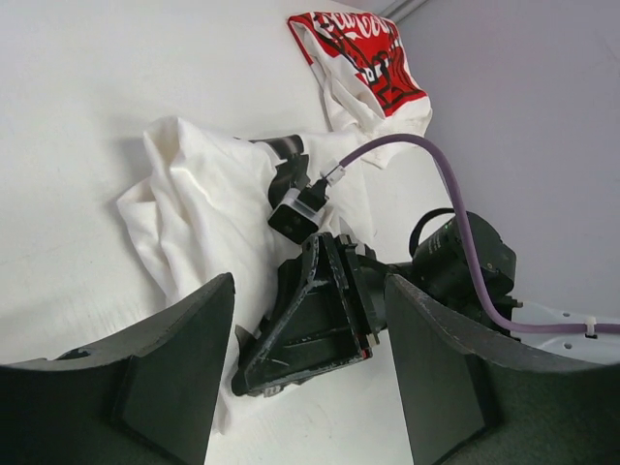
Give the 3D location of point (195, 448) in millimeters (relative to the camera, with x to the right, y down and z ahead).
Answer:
(-32, 57, 102)

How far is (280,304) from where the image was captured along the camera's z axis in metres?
0.309

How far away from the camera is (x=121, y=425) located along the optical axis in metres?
0.064

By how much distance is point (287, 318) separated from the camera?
26.8cm

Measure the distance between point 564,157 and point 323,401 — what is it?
0.571 meters

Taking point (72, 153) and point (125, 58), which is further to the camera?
point (125, 58)

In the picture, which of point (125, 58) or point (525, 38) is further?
point (525, 38)

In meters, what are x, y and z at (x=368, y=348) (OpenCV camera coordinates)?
(0.040, 0.079, 0.274)

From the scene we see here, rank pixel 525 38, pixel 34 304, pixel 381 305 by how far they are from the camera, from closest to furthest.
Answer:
pixel 34 304 → pixel 381 305 → pixel 525 38

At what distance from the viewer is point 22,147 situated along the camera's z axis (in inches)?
9.32

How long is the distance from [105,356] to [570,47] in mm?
741

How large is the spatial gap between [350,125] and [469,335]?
1.417 feet

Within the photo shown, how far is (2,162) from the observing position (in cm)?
22.7

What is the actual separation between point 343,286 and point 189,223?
12.2 centimetres

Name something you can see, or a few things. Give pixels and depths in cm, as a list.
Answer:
- crumpled plain white t-shirt [204,214]: 28.6 cm

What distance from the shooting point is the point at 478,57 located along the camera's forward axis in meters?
0.654

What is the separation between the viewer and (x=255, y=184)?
0.336 m

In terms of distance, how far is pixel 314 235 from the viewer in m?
0.299
